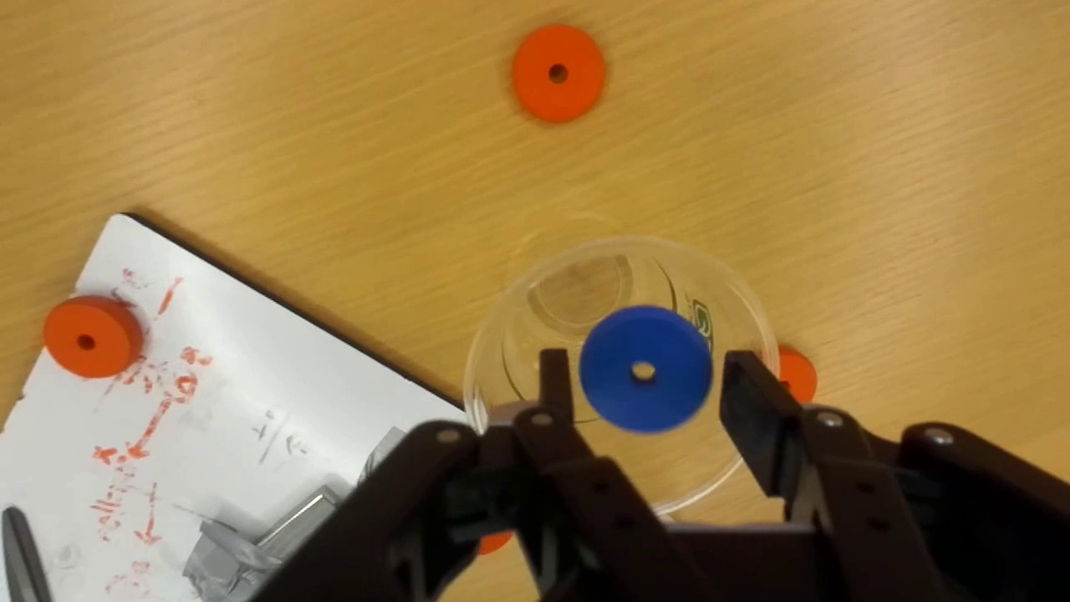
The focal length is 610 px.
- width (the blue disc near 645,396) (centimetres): 3.4
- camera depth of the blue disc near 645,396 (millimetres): 161
